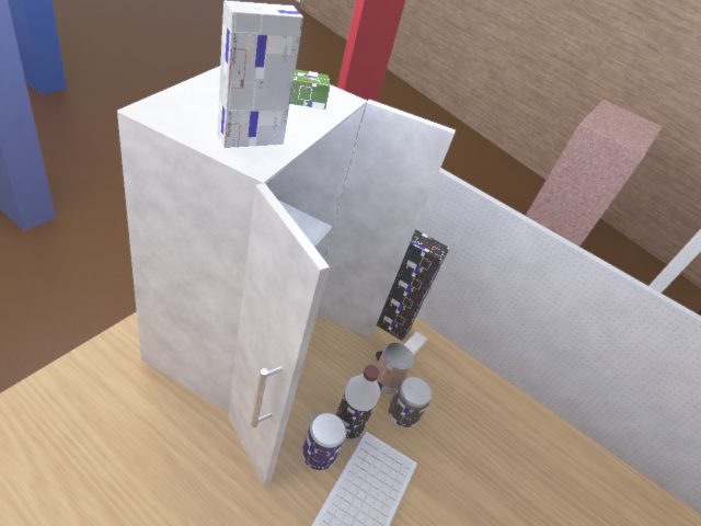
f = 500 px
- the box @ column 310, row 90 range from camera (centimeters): 84.1
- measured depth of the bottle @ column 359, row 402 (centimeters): 99.6
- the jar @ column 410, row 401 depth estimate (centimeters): 109.3
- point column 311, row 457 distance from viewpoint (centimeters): 101.1
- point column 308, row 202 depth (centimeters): 112.1
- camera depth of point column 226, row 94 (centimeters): 66.5
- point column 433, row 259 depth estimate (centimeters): 115.0
